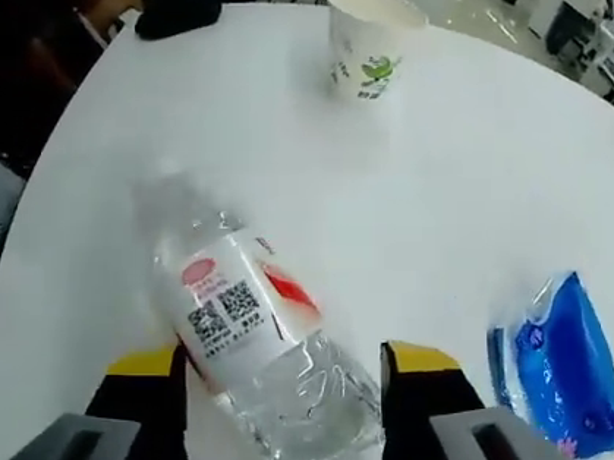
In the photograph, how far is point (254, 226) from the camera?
0.17 m

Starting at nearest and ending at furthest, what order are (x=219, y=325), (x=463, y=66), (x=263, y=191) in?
1. (x=219, y=325)
2. (x=263, y=191)
3. (x=463, y=66)

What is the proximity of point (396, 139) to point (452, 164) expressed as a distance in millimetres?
47

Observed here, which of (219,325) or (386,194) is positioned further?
(386,194)

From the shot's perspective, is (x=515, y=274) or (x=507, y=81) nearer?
(x=515, y=274)

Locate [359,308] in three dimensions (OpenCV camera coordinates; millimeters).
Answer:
(28, 42, 160)

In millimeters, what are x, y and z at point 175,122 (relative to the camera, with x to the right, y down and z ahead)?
(-96, -79, 204)

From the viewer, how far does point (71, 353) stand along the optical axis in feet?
0.41

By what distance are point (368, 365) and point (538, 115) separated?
0.34 m

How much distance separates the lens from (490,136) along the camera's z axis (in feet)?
0.78

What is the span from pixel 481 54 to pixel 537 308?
33.1 centimetres

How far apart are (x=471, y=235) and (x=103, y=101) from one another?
30.8cm

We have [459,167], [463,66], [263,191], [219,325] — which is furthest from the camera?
[463,66]

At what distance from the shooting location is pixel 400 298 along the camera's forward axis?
16.4 cm

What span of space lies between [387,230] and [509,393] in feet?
0.43

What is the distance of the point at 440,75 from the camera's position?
26.8cm

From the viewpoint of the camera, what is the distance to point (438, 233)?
0.18 meters

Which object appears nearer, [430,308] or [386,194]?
[430,308]

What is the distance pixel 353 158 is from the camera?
0.20m

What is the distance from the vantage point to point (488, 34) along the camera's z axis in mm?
2042

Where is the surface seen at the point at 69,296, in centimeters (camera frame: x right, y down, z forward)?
(-13.8, 4.1, 14.0)

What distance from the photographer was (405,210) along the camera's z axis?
190 millimetres

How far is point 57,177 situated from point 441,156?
0.953 feet
